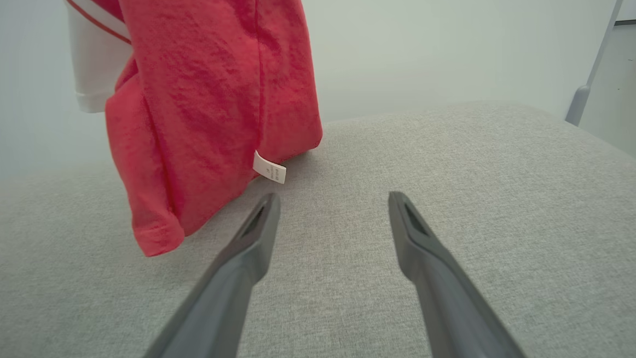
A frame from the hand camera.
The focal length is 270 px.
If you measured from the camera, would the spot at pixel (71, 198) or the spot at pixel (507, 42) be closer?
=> the spot at pixel (71, 198)
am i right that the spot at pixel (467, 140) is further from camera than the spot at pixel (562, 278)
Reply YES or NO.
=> YES
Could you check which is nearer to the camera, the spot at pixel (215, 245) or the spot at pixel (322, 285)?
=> the spot at pixel (322, 285)
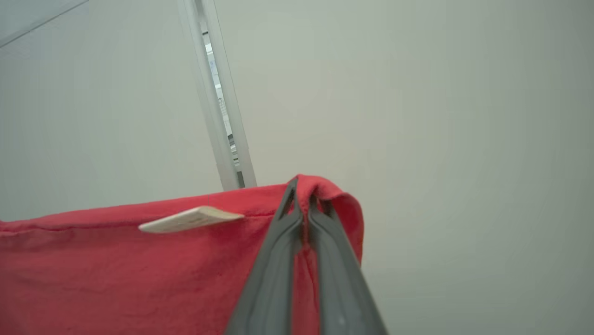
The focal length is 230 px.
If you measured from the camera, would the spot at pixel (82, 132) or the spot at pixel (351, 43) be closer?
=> the spot at pixel (351, 43)
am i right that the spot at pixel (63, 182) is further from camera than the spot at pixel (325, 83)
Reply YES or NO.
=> YES
